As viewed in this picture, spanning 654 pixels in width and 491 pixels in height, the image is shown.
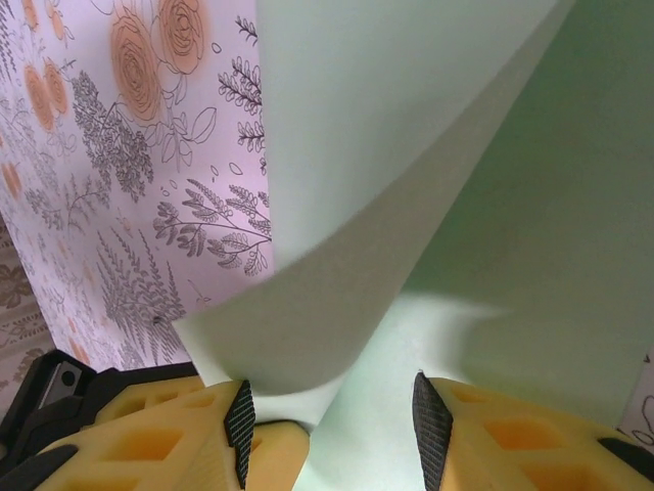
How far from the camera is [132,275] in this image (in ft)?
0.791

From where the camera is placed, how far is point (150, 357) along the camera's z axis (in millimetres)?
272

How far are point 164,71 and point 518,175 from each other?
129mm

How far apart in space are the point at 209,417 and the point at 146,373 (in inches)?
3.08

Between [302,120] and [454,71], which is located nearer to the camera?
[454,71]

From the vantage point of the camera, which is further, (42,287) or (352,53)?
(42,287)

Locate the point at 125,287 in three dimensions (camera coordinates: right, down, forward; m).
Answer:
(-0.135, 0.028, 0.261)

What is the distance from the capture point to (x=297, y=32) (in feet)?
0.319

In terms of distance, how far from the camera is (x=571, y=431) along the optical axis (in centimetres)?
6.5

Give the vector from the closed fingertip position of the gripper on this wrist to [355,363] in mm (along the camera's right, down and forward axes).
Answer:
(7, 1, 31)

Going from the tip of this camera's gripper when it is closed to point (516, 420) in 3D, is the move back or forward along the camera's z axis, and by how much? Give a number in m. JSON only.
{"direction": "back", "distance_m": 0.023}

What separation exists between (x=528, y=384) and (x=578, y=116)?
0.183ft

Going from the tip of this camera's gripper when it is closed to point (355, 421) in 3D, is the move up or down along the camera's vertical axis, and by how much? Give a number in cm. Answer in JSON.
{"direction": "down", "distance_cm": 2.4}

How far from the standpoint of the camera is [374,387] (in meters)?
0.122

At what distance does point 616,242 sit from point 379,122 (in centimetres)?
5.2

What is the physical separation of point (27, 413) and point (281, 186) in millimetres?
123

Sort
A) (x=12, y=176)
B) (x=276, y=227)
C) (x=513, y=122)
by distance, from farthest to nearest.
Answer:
1. (x=12, y=176)
2. (x=276, y=227)
3. (x=513, y=122)

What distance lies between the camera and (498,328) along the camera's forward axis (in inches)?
3.43

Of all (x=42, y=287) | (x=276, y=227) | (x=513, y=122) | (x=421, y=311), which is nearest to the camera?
(x=513, y=122)

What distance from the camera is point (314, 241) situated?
118mm

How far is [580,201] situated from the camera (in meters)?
0.068

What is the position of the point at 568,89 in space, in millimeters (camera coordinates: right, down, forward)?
(39, -25, 64)

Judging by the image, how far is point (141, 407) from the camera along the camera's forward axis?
0.129 meters

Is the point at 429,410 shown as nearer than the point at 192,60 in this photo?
Yes

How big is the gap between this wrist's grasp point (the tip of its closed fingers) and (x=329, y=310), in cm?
2.1

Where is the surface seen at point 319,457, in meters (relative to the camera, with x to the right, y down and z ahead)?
(-0.004, 0.086, 0.160)

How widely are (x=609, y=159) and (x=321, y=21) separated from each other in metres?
0.066
